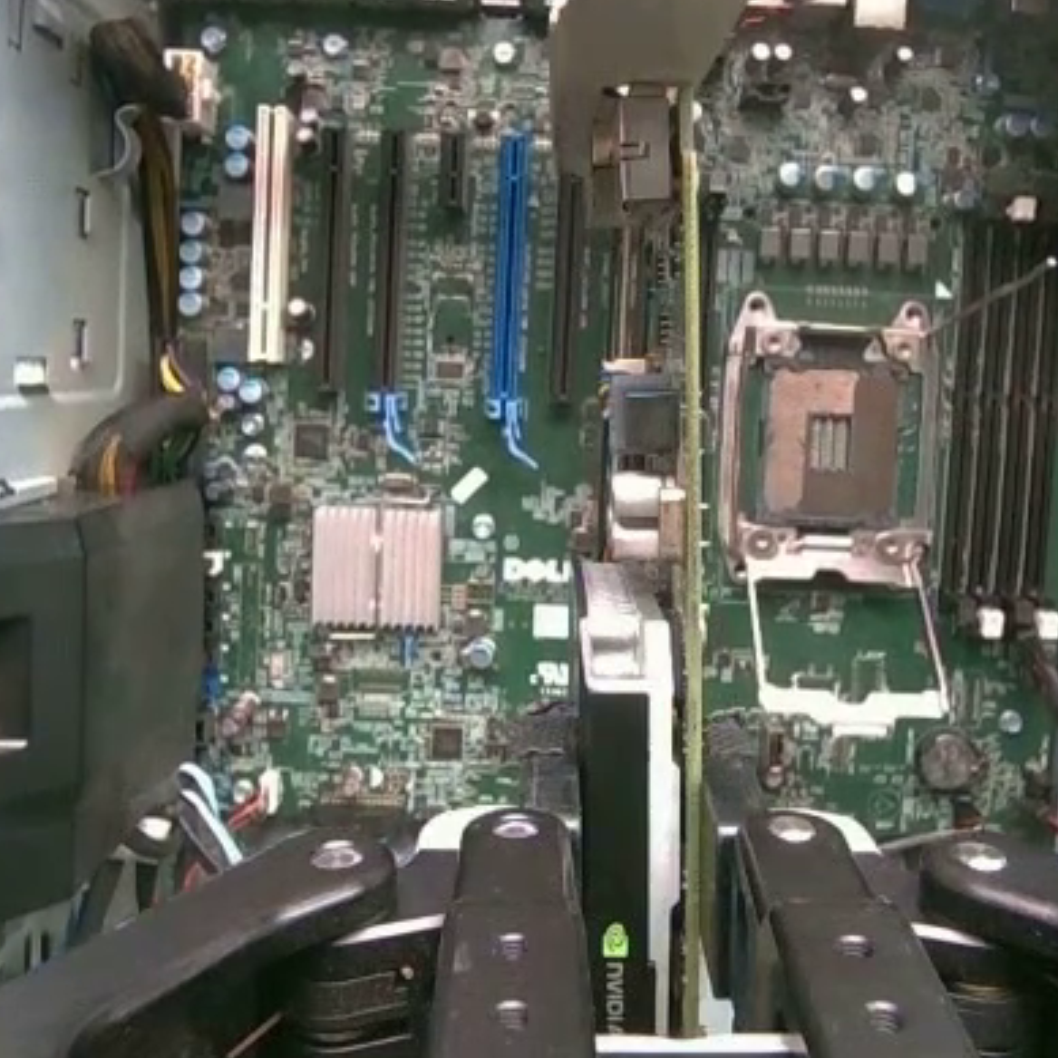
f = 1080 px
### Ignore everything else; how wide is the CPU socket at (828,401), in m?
0.077 m, roughly.

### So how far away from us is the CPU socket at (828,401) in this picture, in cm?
Approximately 38.0 cm.

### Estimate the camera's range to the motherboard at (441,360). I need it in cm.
37.7 cm from the camera.

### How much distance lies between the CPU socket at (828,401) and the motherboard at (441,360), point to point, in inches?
roughly 5.4 in

